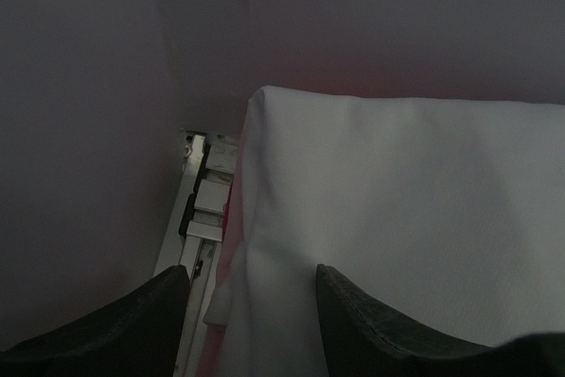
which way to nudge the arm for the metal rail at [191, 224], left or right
Left

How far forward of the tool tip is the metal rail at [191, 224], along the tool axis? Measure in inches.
2.6 inches

